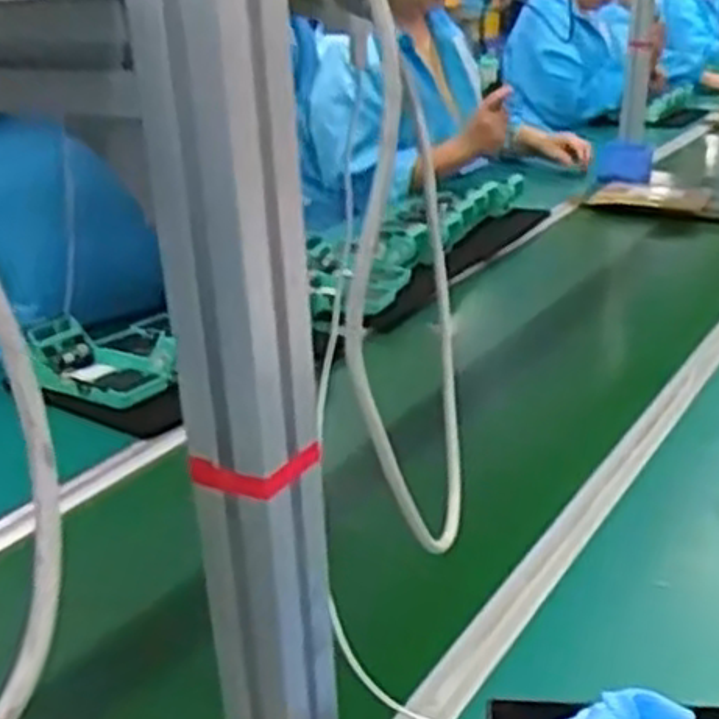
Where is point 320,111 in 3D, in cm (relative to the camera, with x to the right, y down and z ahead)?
(-7.8, -53.4, 238.7)

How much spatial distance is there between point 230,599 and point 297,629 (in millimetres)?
36

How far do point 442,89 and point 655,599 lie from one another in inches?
80.67

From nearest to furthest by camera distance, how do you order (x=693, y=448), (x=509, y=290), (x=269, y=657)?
(x=269, y=657), (x=693, y=448), (x=509, y=290)

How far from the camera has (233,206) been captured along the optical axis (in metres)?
0.404

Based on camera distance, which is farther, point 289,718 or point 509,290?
point 509,290

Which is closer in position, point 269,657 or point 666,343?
point 269,657

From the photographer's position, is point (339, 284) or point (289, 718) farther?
point (339, 284)

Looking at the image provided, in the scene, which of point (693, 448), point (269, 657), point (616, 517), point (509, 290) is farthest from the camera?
point (509, 290)

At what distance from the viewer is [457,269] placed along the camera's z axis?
1907 mm

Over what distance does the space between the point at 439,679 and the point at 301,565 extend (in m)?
0.297

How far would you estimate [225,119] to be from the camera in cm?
39.2

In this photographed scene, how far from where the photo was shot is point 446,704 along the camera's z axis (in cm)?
70.1

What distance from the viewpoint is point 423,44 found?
2649 millimetres

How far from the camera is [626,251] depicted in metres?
2.359

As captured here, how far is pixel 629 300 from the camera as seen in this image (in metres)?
2.400

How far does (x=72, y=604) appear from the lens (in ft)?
3.387

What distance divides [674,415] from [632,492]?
192mm

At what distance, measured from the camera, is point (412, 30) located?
8.693ft

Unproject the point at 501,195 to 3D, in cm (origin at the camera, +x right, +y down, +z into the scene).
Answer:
(29.7, -32.8, 216.2)

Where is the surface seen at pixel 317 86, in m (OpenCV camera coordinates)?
(-0.082, -0.570, 2.318)

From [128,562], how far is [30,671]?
81.1 cm

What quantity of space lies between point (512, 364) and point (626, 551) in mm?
957
